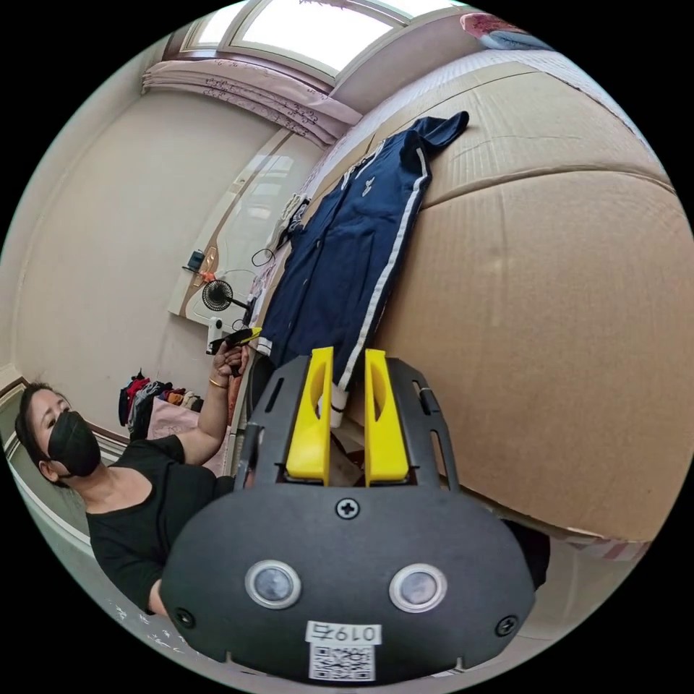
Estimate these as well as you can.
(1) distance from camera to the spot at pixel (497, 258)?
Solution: It's about 0.25 m away.
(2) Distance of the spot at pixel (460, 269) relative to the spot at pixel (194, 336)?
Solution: approx 3.35 m
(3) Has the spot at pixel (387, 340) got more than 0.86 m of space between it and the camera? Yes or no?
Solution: No.
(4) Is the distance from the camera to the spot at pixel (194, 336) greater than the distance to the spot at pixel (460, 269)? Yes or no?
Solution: Yes.
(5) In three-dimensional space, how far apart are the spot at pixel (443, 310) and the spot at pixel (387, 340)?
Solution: roughly 0.13 m
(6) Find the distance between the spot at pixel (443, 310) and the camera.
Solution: Looks like 0.32 m.
